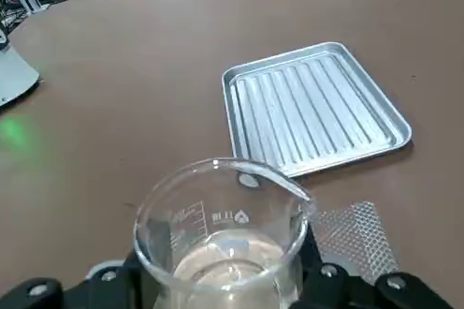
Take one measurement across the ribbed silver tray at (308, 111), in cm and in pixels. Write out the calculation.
Actual size: about 19.7 cm
Edge pixels: (230, 130), (381, 90)
Apparent size = sqrt((381 - 230)^2 + (130 - 90)^2) = 156 px
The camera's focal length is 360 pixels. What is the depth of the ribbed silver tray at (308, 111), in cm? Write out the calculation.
Depth = focal length * actual size / apparent size = 360 * 19.7 / 156 = 45.5 cm
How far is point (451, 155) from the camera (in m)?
0.372
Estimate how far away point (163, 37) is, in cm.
79.1
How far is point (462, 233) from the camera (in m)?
0.305
